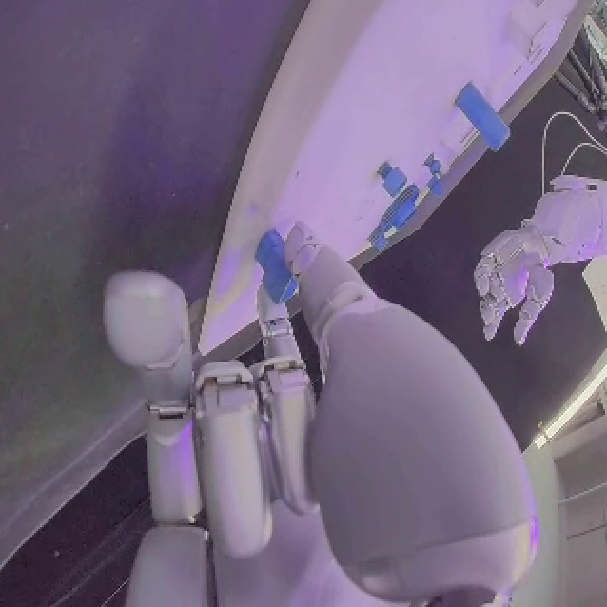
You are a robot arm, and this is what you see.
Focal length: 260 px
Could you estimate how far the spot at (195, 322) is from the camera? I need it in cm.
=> 15.0 centimetres
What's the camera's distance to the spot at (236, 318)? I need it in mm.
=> 196 millimetres
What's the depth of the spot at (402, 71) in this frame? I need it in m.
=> 0.077 metres
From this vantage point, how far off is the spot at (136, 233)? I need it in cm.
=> 7.7 centimetres
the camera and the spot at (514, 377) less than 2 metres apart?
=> Yep
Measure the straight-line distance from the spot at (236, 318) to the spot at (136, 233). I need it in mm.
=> 122 millimetres
